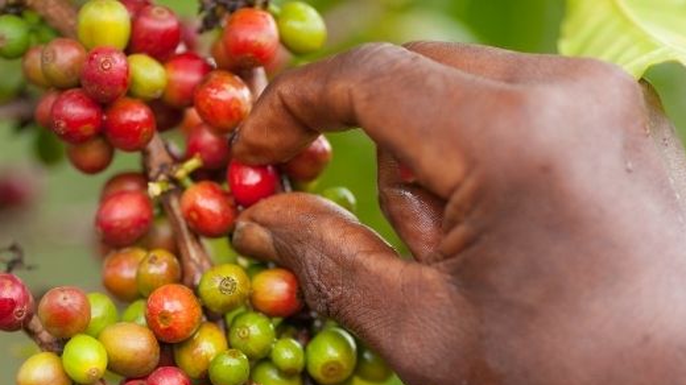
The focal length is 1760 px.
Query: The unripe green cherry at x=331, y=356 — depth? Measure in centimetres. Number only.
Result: 41.4
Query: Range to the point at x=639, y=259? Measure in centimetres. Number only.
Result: 36.4
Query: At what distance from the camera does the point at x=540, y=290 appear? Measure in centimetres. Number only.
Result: 36.0
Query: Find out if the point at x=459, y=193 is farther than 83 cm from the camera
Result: no
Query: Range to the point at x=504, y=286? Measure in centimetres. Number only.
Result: 36.1
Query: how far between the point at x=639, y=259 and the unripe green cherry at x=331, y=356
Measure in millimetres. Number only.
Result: 85
